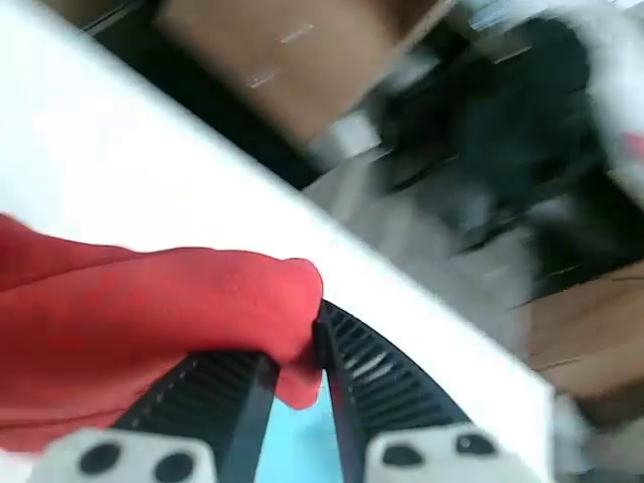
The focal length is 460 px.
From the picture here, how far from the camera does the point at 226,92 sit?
4.847 ft

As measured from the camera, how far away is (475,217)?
218.1cm

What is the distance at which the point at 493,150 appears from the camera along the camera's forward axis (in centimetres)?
177.9

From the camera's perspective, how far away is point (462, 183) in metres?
2.184

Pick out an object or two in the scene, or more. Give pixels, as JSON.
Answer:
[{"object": "red shirt", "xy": [151, 323]}]

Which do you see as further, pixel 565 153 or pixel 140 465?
pixel 565 153

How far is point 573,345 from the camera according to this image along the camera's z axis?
1.792m

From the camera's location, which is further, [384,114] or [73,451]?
[384,114]

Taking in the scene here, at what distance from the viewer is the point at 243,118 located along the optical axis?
1.465m

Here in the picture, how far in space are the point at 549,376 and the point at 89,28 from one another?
6.734 ft

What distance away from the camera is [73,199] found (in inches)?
15.63

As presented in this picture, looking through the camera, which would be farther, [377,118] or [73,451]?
[377,118]

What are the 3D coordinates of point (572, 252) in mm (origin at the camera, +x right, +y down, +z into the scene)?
(1144, 73, 2056)

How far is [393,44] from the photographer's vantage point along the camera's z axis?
1280 mm

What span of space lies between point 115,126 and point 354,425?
1.455ft

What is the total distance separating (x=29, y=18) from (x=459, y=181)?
6.524ft

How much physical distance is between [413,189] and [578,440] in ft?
3.914

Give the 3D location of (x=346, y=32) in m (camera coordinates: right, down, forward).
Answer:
(0.083, -0.557, 1.257)
